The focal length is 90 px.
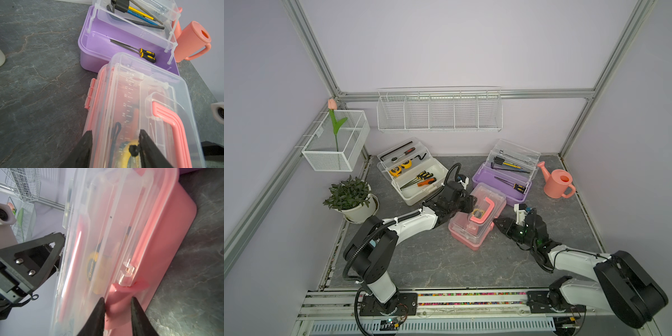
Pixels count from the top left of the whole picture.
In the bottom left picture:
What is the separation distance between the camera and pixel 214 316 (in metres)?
0.086

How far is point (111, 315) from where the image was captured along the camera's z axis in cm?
8.8

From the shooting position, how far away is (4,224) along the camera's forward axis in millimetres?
151

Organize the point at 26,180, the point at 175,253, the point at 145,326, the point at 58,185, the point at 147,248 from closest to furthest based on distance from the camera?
the point at 145,326, the point at 147,248, the point at 175,253, the point at 26,180, the point at 58,185

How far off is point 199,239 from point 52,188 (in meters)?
0.798

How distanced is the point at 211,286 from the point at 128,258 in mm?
88

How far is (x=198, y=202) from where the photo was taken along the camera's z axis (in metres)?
0.106

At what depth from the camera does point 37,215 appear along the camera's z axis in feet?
2.233

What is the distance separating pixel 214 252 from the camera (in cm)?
9.1

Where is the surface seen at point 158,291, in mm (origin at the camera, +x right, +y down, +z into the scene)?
(70, 55, 138)

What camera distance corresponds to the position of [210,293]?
3.55 inches

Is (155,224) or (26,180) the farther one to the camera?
(26,180)

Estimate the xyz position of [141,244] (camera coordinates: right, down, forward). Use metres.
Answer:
(0.027, -0.006, 0.084)

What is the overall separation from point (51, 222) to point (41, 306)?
1.687 ft

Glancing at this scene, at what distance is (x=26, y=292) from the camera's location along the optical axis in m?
0.126

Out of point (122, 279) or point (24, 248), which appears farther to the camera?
point (24, 248)

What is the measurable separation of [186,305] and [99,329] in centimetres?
10.2

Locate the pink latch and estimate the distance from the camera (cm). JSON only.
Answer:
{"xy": [118, 304], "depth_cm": 8.5}
